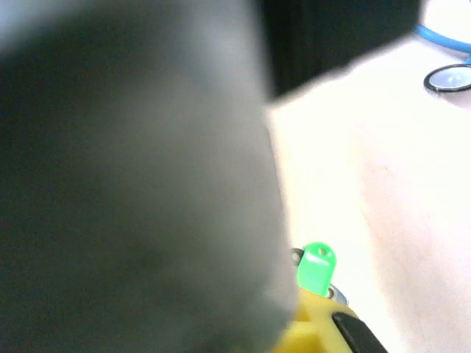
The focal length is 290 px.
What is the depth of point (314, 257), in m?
0.197
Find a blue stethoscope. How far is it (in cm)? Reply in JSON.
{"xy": [452, 79], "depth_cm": 26.4}
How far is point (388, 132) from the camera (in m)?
0.250
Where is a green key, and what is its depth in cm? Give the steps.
Pixel: (316, 268)
Edges: (300, 262), (332, 273)
Size in pixels = sqrt((332 - 300)**2 + (273 - 262)**2) = 34 px
Actual size ~ 2.2 cm
Depth = focal length * actual size / size in pixels = 290 * 2.2 / 34 = 18.8 cm
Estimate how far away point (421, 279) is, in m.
0.199
